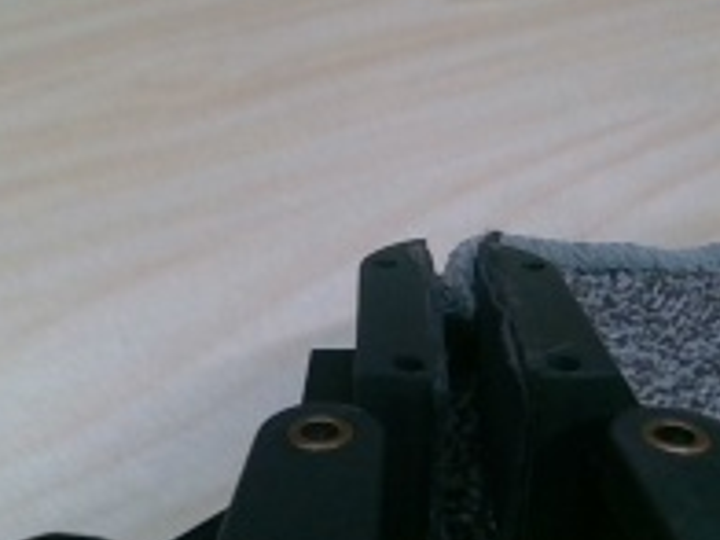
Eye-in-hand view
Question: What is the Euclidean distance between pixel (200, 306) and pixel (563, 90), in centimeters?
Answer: My estimate is 10.5 centimeters.

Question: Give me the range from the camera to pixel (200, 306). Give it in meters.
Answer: Roughly 0.158 meters.

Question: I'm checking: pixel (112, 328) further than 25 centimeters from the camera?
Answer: No.

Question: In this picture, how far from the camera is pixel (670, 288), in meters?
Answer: Estimated at 0.164 meters.

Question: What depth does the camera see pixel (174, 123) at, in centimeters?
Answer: It's 18.4 centimeters away.

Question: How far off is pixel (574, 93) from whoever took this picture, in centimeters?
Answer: 19.7 centimeters, roughly.

